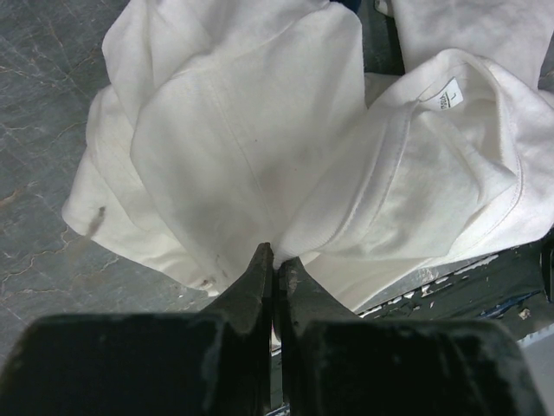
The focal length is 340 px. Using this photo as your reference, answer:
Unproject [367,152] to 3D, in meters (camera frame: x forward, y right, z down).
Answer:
(0.129, 0.032, -0.021)

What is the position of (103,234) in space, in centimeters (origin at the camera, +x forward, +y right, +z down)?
(19.6, -10.4, 1.6)

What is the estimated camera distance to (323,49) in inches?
6.02

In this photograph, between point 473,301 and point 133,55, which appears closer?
point 133,55

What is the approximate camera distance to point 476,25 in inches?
8.41

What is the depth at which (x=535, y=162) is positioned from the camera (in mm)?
190

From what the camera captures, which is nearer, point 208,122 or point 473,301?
point 208,122

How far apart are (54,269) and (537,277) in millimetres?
422

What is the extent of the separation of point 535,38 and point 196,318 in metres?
0.294

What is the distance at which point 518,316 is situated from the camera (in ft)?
1.108

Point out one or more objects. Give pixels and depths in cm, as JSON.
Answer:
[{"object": "neck label", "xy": [441, 95], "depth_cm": 19.0}, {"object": "t-shirt", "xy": [260, 130], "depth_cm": 15.8}]

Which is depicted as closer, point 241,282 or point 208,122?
point 241,282

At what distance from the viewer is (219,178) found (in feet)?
0.523

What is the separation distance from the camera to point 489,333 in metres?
0.034

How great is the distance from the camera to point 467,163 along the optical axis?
0.431 ft

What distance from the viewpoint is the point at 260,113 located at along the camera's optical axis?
0.156 m

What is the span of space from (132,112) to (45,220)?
0.354 ft

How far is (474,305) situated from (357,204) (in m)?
0.274
